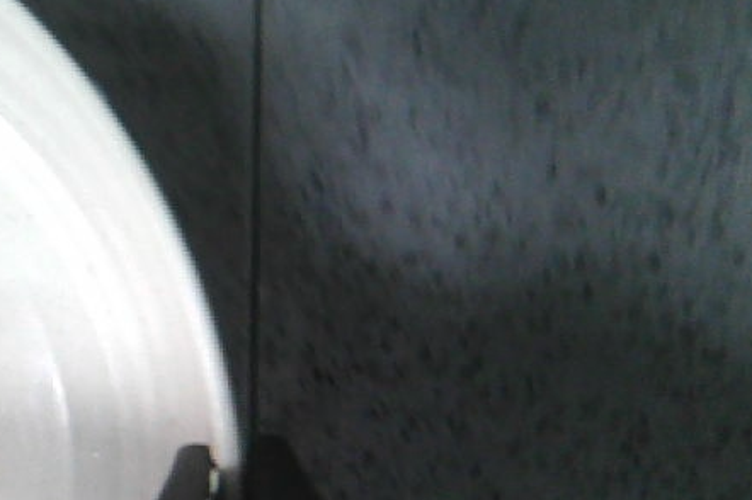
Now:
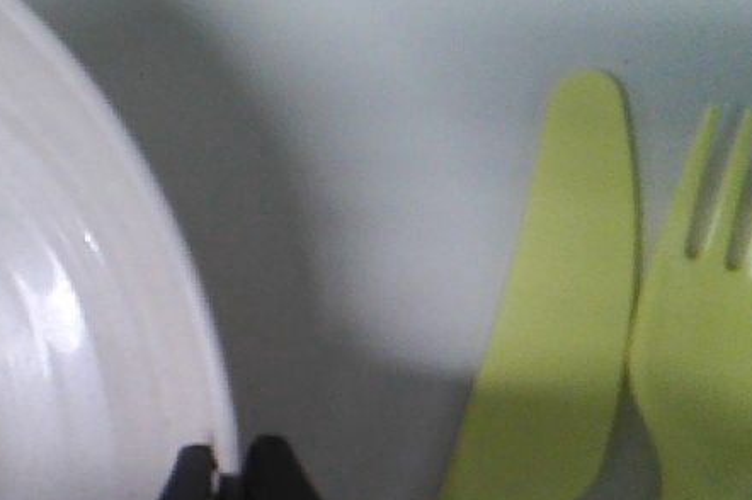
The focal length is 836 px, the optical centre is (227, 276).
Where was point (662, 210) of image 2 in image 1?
out of view
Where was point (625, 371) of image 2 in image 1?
out of view
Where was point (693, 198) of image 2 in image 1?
out of view
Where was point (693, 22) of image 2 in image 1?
out of view
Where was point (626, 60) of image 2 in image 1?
out of view
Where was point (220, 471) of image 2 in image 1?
on the gripper
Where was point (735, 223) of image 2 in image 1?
out of view
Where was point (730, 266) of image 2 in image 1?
out of view
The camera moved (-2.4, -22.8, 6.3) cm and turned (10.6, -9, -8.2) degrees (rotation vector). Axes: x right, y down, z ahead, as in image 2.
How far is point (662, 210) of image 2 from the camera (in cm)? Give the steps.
In image 1: out of view, so can't triangulate
Depth: about 13.7 cm
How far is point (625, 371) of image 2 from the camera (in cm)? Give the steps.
In image 1: out of view, so can't triangulate
Depth: about 13.5 cm
